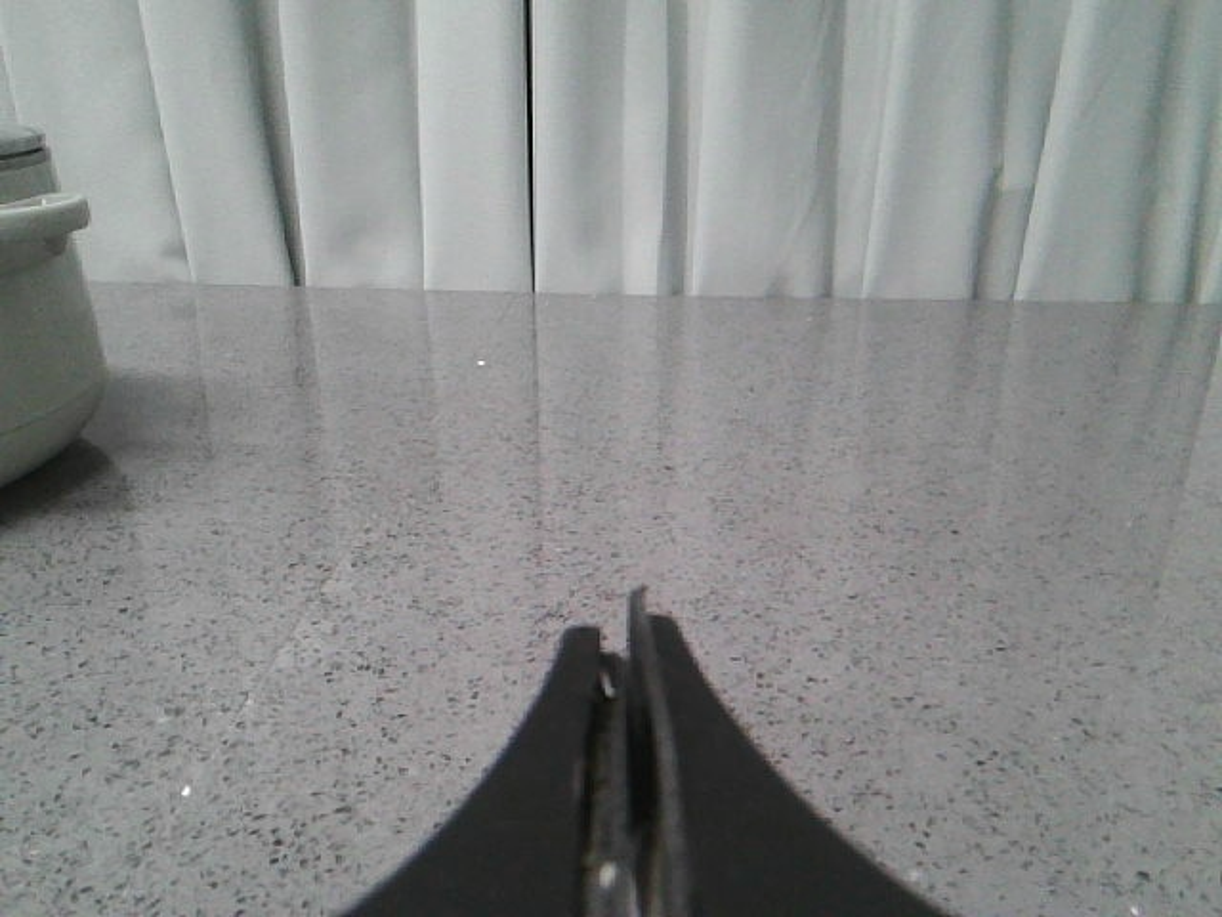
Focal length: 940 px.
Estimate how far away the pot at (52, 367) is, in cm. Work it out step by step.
True size ≈ 12.3 cm
Edge pixels: (52, 167), (52, 455)
Size in pixels = 455 − 167 = 288 px
Depth = focal length × true size / size in pixels = 940 × 12.3 / 288 = 40.1 cm
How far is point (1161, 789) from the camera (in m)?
0.244
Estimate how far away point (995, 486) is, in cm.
42.1
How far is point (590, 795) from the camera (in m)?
0.077
